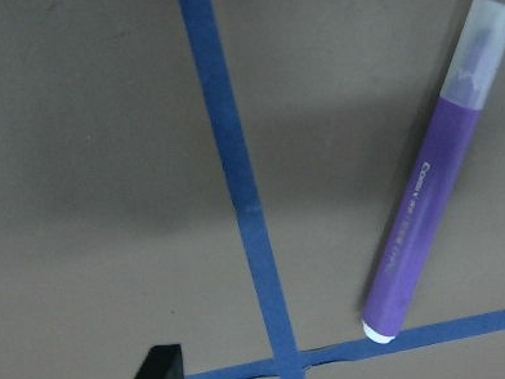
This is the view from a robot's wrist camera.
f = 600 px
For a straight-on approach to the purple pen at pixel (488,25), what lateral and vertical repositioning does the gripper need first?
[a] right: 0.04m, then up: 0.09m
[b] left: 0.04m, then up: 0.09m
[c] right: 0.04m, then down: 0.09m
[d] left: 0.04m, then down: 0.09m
a
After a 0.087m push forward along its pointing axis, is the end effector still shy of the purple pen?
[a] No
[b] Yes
a
